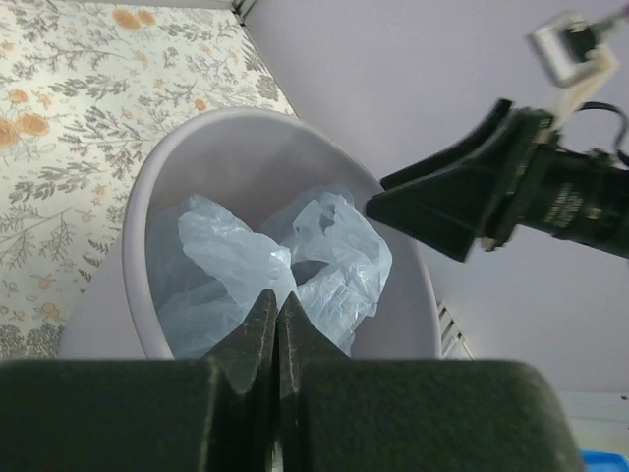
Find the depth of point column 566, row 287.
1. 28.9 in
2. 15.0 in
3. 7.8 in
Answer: 1
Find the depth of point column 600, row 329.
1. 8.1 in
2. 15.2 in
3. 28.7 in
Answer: 3
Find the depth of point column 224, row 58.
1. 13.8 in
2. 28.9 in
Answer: 2
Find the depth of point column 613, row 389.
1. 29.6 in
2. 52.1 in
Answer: 1
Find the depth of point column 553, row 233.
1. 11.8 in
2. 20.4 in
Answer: 1
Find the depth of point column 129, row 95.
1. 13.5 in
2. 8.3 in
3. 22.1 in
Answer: 3
